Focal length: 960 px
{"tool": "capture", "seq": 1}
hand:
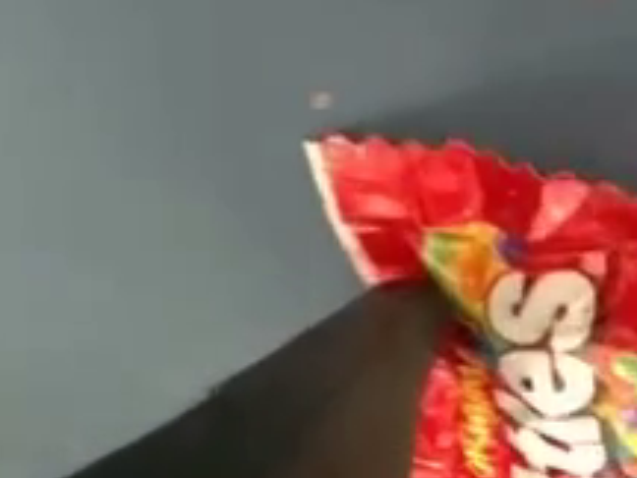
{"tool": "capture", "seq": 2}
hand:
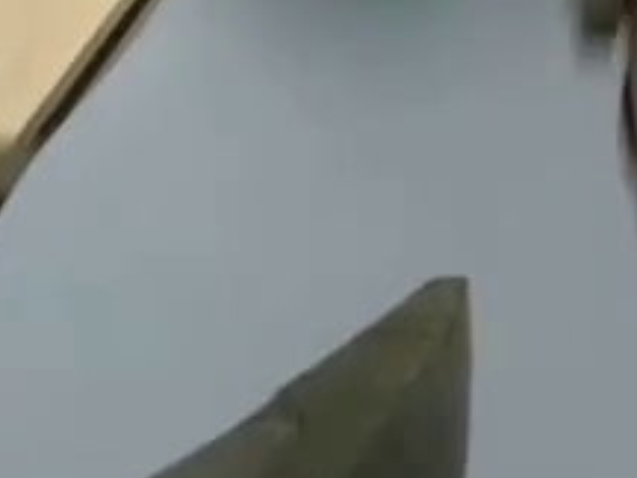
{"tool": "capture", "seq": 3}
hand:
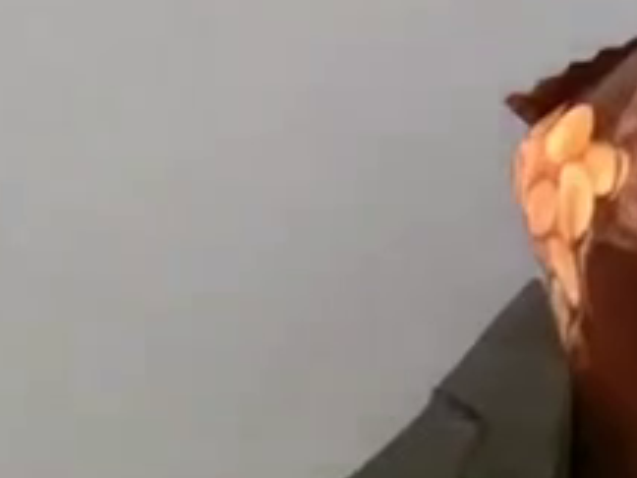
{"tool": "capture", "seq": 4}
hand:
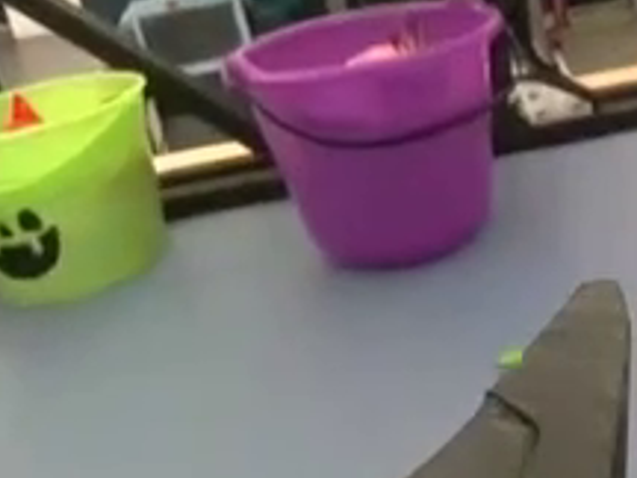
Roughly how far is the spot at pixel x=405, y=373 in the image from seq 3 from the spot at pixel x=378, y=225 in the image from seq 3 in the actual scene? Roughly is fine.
1 inch
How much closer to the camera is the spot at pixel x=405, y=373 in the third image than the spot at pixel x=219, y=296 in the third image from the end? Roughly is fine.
6 inches
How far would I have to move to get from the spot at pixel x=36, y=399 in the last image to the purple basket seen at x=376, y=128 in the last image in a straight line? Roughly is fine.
9 inches
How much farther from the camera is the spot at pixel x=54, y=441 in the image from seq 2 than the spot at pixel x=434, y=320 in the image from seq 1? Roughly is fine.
8 inches
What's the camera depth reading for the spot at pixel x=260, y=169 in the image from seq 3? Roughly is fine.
6 inches
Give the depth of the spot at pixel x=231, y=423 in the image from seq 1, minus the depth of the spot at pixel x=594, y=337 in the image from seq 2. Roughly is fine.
-9 inches
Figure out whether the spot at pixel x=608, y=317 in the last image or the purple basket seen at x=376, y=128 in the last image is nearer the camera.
the spot at pixel x=608, y=317 in the last image
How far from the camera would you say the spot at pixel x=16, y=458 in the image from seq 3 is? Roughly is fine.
7 inches
